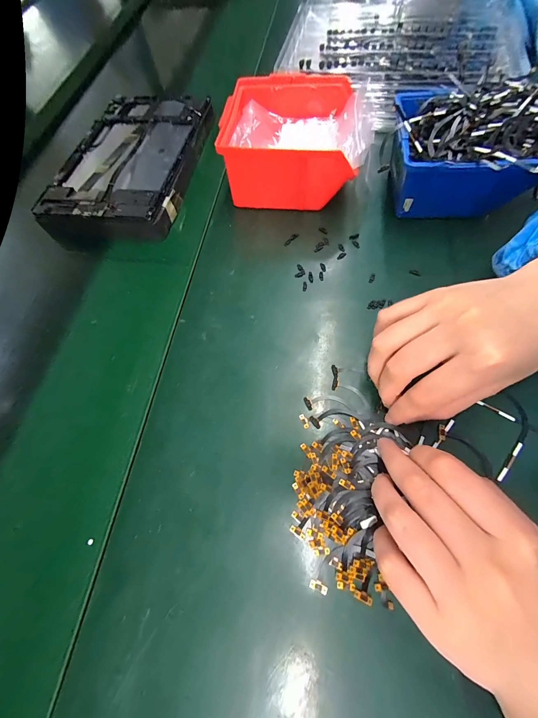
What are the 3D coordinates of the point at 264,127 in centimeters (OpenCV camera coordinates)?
(-0.5, -25.3, 30.7)

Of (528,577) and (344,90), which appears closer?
(528,577)

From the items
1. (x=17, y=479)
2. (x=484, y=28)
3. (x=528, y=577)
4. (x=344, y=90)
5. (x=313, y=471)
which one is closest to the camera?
(x=528, y=577)

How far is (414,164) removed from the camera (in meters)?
0.23

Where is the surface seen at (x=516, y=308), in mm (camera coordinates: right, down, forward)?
(133, -27, 150)

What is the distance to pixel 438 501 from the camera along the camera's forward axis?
5.72 inches

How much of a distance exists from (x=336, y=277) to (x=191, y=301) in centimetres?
14.2

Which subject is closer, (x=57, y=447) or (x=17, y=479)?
(x=17, y=479)

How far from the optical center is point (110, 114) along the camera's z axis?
391mm

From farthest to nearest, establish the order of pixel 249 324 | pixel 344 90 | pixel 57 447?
1. pixel 57 447
2. pixel 344 90
3. pixel 249 324

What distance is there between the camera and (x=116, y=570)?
180mm

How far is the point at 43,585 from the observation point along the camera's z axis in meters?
0.59

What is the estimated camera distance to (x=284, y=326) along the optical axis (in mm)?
254

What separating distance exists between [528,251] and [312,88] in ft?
0.89

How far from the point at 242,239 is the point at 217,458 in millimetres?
224

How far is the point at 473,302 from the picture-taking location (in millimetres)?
159

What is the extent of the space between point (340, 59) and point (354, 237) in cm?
24.0

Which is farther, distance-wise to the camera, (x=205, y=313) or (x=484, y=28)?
(x=484, y=28)

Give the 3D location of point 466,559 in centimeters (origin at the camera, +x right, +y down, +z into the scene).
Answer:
(9.1, 9.2, 12.9)

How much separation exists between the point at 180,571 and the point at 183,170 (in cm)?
40.0

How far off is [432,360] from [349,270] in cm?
13.9

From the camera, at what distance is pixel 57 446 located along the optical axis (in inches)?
25.47

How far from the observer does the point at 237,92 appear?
0.31 m
